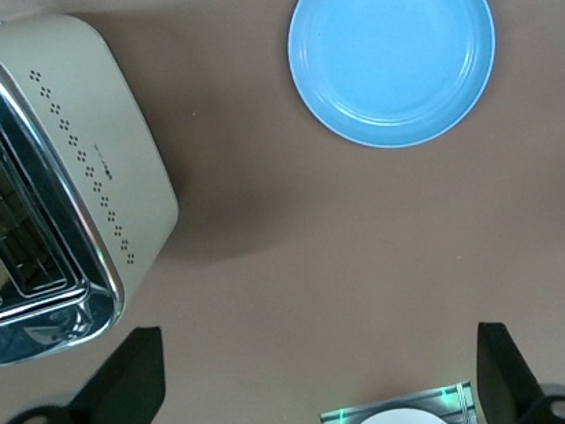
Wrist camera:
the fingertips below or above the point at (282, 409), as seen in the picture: above
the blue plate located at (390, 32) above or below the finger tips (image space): above
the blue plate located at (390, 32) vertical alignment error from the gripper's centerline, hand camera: 5.1 inches up
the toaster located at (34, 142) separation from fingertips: 11.5 inches
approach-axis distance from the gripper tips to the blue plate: 14.4 inches
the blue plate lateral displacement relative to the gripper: 1.7 inches right
